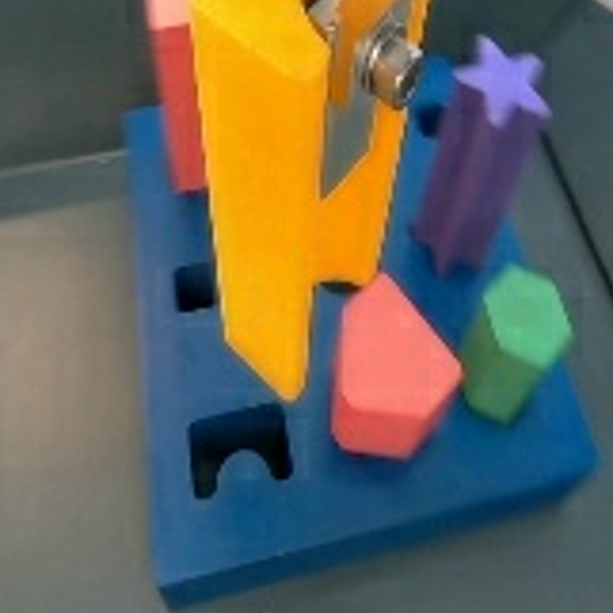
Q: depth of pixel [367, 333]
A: Approximately 282 mm.
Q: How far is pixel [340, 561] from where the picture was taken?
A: 334 mm from the camera.
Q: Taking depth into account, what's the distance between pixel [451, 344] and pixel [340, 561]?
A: Looks like 108 mm.
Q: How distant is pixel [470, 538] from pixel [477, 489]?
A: They're about 51 mm apart.
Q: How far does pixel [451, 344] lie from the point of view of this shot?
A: Depth: 340 mm.
